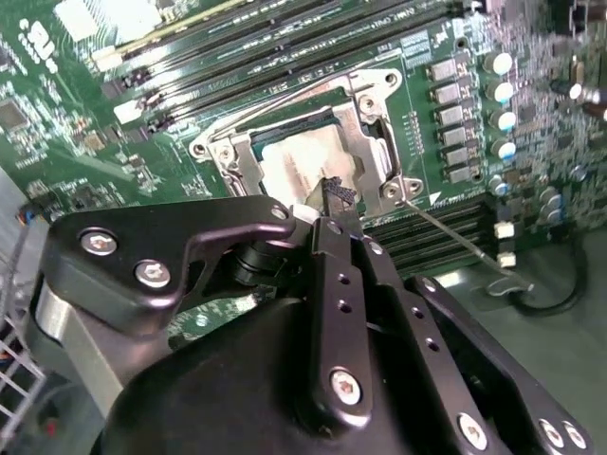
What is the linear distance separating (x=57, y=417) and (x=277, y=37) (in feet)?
0.83

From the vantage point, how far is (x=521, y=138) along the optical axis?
0.18 m

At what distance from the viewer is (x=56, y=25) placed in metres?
0.15

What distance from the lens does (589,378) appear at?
157 millimetres

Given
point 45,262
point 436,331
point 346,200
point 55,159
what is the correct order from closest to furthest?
point 45,262, point 436,331, point 346,200, point 55,159

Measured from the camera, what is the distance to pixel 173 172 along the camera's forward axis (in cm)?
18.7

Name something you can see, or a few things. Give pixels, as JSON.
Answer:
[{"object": "thin wire locking lever", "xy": [461, 240]}]

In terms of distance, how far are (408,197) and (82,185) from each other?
0.17m

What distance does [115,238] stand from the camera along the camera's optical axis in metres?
0.08

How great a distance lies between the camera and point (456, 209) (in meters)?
0.20

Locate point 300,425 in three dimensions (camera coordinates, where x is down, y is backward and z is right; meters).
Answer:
(0.034, -0.062, 0.000)

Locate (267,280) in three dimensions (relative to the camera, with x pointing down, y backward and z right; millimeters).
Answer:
(17, -116, -11)

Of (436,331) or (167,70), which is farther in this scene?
(167,70)

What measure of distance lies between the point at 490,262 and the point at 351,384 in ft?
0.58

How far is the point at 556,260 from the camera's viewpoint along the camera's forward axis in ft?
0.68

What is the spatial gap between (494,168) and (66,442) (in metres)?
0.29

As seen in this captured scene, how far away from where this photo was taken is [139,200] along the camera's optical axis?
0.20 metres

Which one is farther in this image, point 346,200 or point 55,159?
point 55,159
